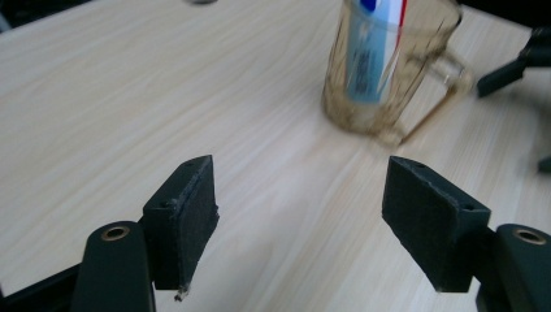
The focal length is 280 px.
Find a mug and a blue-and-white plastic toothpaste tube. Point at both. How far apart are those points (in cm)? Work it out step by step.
Mug: pixel (391, 52), depth ≈ 19.1 cm
Blue-and-white plastic toothpaste tube: pixel (372, 37), depth ≈ 19.0 cm
Gap in the image plane ≈ 1.7 cm
Depth gap = 19.1 - 19.0 = 0.1 cm
Straight-line distance = √(gap in the image plane² + depth gap²) = √(1.7² + 0.1²) = 1.7 cm
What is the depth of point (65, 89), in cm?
25.7
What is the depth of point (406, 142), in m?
0.237
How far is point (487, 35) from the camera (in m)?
0.360
